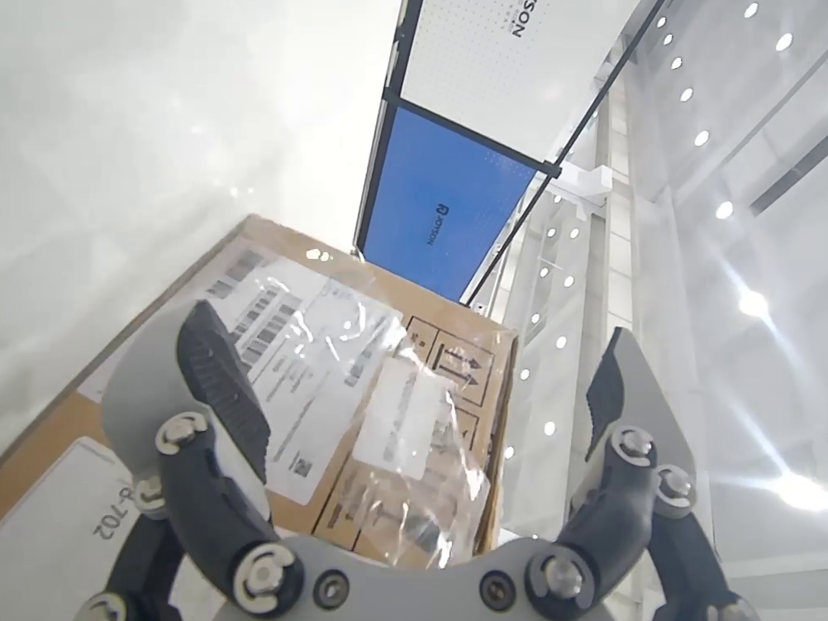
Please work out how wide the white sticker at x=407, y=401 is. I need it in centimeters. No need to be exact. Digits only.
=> 3
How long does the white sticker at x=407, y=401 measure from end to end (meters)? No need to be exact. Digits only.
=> 0.05
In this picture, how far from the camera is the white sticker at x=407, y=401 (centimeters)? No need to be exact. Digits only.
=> 18
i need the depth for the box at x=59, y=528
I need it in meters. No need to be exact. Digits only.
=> 0.12
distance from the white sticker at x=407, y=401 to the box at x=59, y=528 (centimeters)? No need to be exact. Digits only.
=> 13
